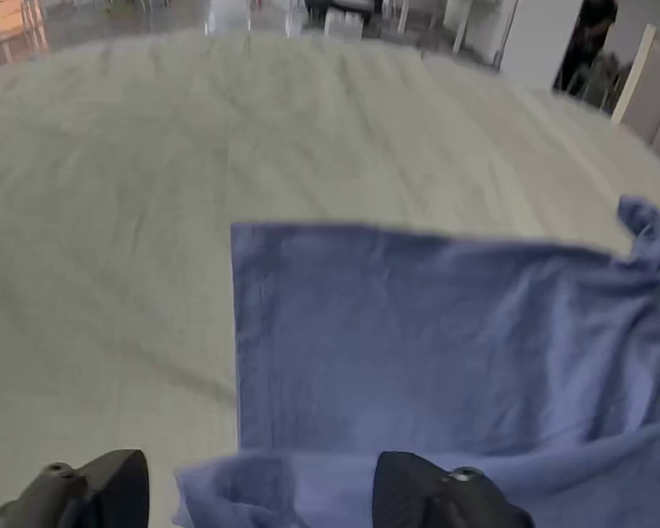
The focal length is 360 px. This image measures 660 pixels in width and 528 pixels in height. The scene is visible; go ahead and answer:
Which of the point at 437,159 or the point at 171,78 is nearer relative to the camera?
the point at 437,159

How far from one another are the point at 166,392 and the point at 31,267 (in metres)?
0.14

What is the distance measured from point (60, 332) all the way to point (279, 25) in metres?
3.83

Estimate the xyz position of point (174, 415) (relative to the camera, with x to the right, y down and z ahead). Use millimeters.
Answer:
(-73, 73, 149)

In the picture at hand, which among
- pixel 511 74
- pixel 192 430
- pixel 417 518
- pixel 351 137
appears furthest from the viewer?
pixel 511 74

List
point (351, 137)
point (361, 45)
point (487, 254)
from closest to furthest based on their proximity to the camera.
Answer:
point (487, 254)
point (351, 137)
point (361, 45)

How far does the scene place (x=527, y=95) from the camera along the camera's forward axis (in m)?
0.71

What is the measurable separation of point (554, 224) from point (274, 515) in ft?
1.20

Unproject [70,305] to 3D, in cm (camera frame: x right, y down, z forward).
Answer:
(-15.5, 2.3, 17.4)

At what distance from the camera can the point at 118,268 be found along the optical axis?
0.654ft

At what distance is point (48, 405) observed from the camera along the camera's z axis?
0.439ft

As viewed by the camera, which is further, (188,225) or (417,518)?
(188,225)

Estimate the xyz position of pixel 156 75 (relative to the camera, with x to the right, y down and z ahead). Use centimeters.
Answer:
(-23.6, -28.2, 43.2)

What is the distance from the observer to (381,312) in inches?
8.41

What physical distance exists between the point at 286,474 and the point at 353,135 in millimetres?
320

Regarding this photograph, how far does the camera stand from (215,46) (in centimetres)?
56.1

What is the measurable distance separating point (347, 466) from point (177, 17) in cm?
450.0

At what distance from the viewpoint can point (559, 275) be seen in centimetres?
27.8

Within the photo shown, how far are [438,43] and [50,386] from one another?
430.8 cm

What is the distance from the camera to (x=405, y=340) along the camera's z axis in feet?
0.67

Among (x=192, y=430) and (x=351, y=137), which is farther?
(x=351, y=137)

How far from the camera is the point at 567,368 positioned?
214 mm

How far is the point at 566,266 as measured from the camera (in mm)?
292
